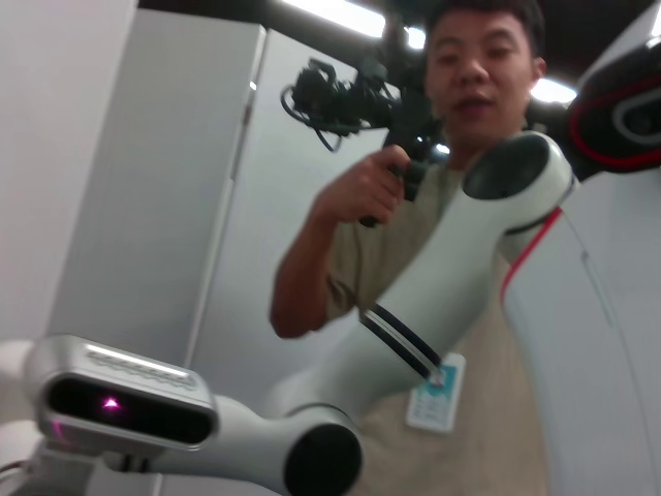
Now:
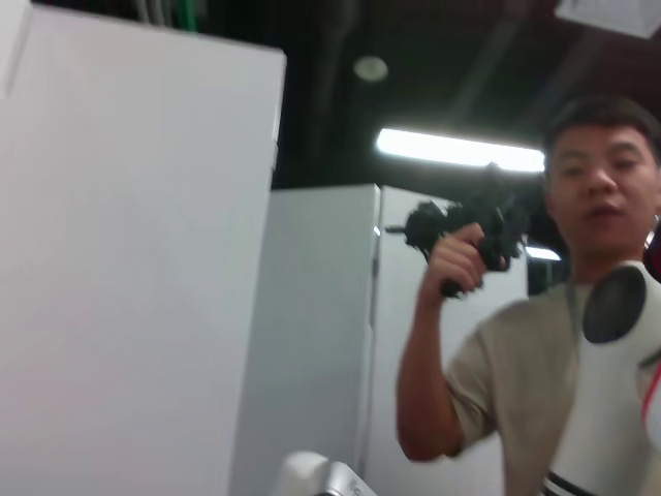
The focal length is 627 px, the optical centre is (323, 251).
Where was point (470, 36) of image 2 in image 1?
out of view
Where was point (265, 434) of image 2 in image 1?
[103, 273]
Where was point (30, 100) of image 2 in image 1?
out of view
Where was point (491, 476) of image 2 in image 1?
[325, 337]
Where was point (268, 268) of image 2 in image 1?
[125, 96]
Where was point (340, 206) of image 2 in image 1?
[217, 41]
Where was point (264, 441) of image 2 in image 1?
[101, 281]
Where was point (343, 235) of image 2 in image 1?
[216, 74]
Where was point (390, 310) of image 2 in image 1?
[256, 165]
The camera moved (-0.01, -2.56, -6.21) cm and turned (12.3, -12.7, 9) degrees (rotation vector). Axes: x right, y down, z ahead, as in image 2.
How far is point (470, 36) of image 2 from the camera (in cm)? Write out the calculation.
Match in image 1: out of view, so can't triangulate
Estimated depth ≈ 345.4 cm
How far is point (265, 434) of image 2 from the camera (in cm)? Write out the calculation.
Match in image 1: (103, 273)
Lens distortion: small
Without the rotation = (103, 273) rotated by (-12.3, 12.7, -9) degrees = (262, 430)
Shift in y = 430 − 434 = -4 px, too small to triangulate
Estimated depth ≈ 134.1 cm
